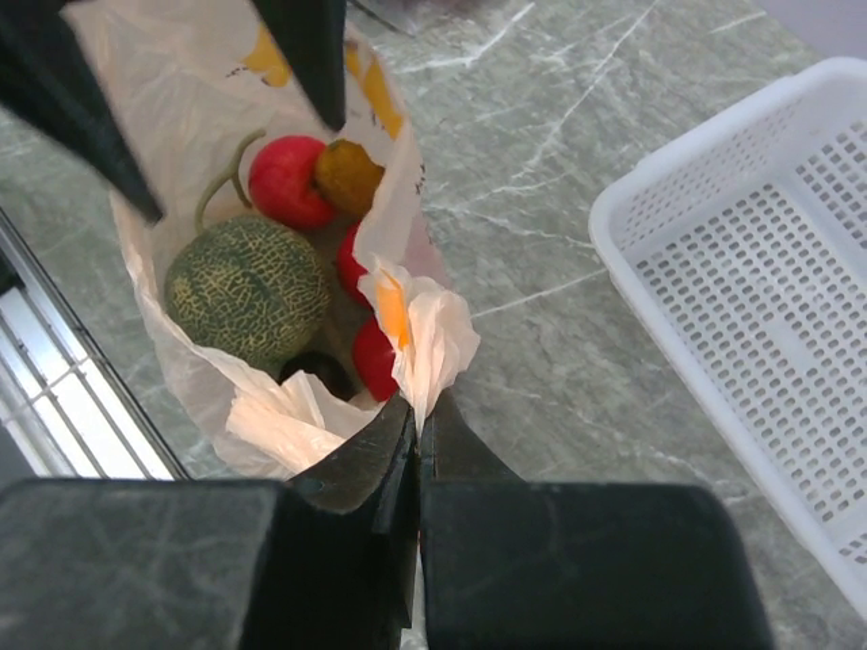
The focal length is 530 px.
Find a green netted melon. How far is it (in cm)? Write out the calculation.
Pixel: (248, 297)
Edge pixels: (178, 258), (323, 320)
Size in pixels = sqrt((323 - 178)^2 + (320 - 258)^2) = 158 px
Physical size ≈ 10.7 cm
Distance = focal length * physical size / size in pixels = 530 * 10.7 / 158 = 35.9 cm
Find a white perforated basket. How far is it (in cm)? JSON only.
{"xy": [729, 237], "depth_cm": 47.3}
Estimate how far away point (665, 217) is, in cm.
44.0
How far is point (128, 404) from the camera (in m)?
0.457
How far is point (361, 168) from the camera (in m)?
0.407
